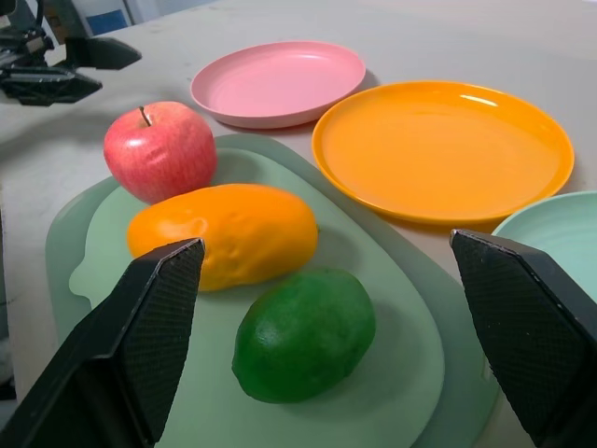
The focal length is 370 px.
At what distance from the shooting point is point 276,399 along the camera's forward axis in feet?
0.476

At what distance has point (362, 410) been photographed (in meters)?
0.167

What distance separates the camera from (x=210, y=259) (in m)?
0.183

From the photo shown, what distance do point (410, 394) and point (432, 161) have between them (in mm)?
186

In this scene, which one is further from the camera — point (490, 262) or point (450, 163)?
point (450, 163)

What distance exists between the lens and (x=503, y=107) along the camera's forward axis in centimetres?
31.8

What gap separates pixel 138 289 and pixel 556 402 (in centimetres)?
7.7

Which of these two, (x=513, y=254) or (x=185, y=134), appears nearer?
(x=513, y=254)

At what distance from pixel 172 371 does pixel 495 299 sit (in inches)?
2.80

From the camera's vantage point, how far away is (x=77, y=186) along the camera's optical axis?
1.096 feet

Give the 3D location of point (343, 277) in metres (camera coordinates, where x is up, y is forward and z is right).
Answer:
(-0.024, 0.168, 0.023)

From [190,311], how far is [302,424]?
10.7 cm

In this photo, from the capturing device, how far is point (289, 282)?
0.543 feet

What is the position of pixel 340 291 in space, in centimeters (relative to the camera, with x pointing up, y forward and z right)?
(-2.9, 16.0, 2.1)

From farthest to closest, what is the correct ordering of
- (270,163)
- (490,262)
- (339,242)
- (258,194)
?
(270,163)
(339,242)
(258,194)
(490,262)

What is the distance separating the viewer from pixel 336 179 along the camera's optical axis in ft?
0.909

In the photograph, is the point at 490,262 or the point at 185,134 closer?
the point at 490,262

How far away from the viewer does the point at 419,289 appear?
0.209 meters

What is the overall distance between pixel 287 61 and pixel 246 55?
5.4cm

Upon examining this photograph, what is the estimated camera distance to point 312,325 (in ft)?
0.481

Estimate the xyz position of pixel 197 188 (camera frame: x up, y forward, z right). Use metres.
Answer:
(0.026, 0.263, -0.069)

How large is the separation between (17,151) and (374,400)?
443 millimetres

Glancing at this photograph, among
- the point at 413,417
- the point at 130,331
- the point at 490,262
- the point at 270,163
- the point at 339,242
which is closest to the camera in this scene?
the point at 130,331
